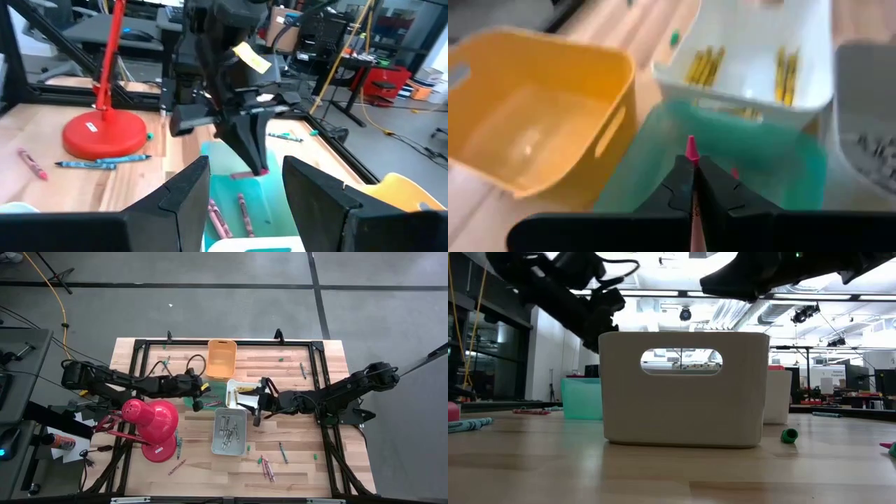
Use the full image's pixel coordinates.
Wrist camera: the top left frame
(1) Guess how far the teal bin at column 272, row 202 is from the lens.
(1) 37.6 cm
(2) 17.5 cm
Solution: (1)
(2) Where along the depth axis is pixel column 57, row 10, counting from the camera?
(1) 219.8 cm
(2) 57.0 cm
(3) 111.9 cm
(4) 431.6 cm
Solution: (1)
(3) Find the real distance, not the image one, between pixel column 142, row 155 and pixel column 400, row 106.
(1) 1223.7 cm
(2) 471.3 cm
(3) 759.4 cm
(4) 1971.7 cm
Solution: (2)
(4) how far between pixel column 195, row 208 and pixel column 433, row 65
(1) 886.5 cm
(2) 594.8 cm
Solution: (2)
(5) Is pixel column 433, row 65 at a shallower depth than pixel column 142, row 155?
(1) No
(2) Yes
Solution: (1)
